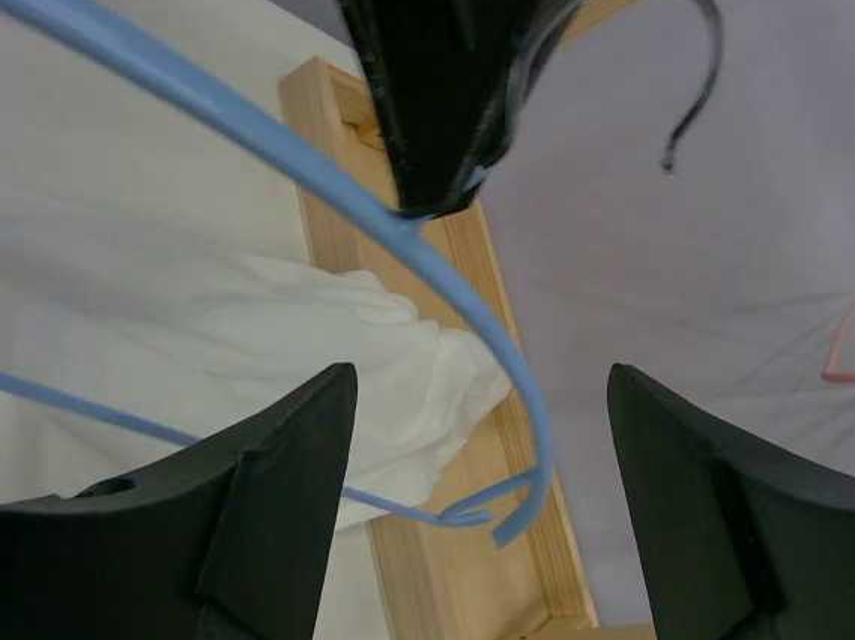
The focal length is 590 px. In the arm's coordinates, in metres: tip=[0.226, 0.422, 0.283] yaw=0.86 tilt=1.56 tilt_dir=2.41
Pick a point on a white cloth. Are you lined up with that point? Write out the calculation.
White cloth: pixel (161, 323)
Spot straight below the gripper: (16, 553)
Offset right in the picture ~ 0.012 m
Offset up in the picture ~ 0.132 m
Picture right, in the arm's axes = (cos(yaw), sin(yaw)) = (cos(0.86), sin(0.86)) = (0.652, 0.758)
Picture up, in the arm's axes = (-sin(yaw), cos(yaw)) = (-0.758, 0.652)
Move = offset right * picture right + offset up * picture up = 0.012 * (0.652, 0.758) + 0.132 * (-0.758, 0.652) = (-0.092, 0.095) m
Target = tip + move = (0.226, 0.422) + (-0.092, 0.095) = (0.134, 0.517) m
Length of the move = sqrt((-0.092)**2 + 0.095**2) = 0.132 m
Lined up (within 0.02 m)? 0.132 >= 0.02, so no
